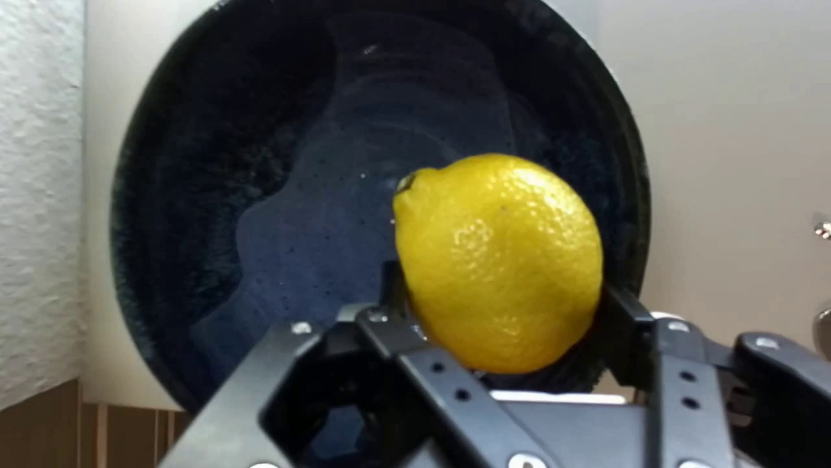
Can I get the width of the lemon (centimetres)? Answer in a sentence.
The lemon is approximately 6.1 centimetres in width.
